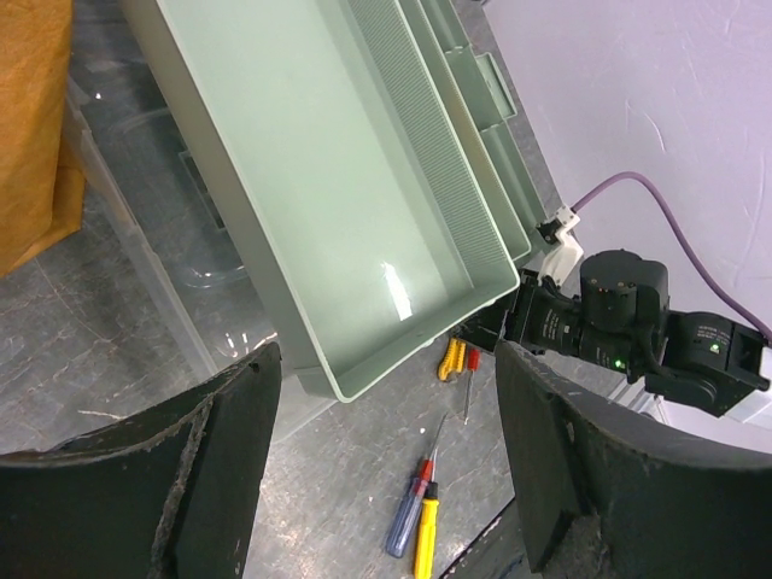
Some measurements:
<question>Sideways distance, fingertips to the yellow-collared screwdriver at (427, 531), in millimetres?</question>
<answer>39 millimetres right or so.</answer>
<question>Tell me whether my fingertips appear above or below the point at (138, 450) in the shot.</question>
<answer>In the shot, the fingertips are above the point at (138, 450).</answer>
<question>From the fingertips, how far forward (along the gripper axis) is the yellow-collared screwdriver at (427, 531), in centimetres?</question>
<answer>About 5.1 centimetres along the axis.</answer>
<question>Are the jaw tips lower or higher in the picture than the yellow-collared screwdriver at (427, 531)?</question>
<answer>The jaw tips are higher in the picture.</answer>
